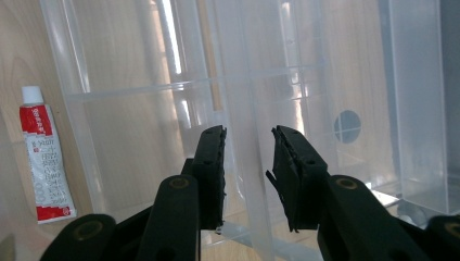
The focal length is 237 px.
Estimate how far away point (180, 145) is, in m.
0.275
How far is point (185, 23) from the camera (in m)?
0.271
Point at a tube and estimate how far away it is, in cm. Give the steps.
Location: (46, 158)
Opposite edges: (27, 85), (57, 219)
Apparent size = sqrt((57 - 27)**2 + (219 - 85)**2) = 137 px
Real size ~ 13.1 cm
Depth = focal length * real size / apparent size = 237 * 13.1 / 137 = 22.7 cm
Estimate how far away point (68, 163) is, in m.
0.238
